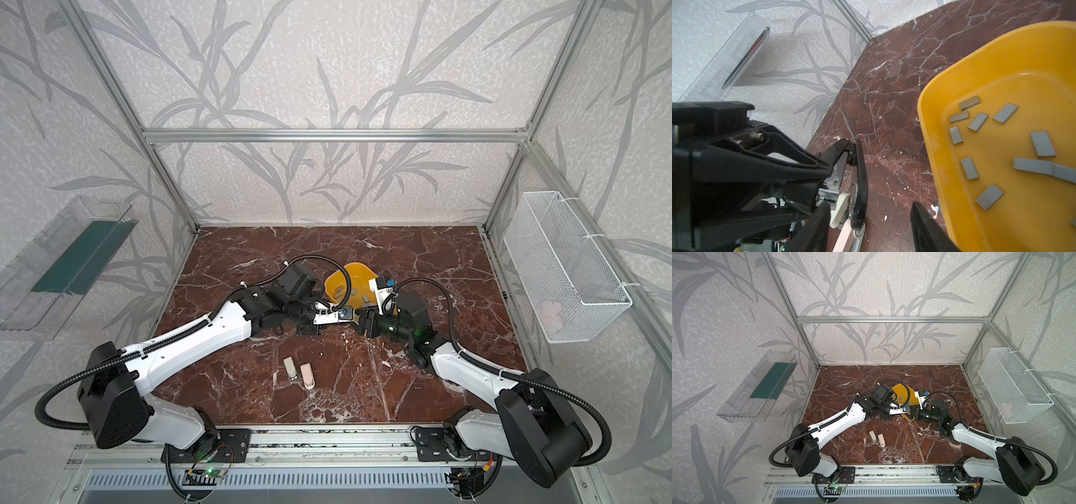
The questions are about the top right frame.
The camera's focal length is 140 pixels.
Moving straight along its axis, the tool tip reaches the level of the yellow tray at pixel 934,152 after 0.08 meters.
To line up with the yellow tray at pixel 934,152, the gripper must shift right.
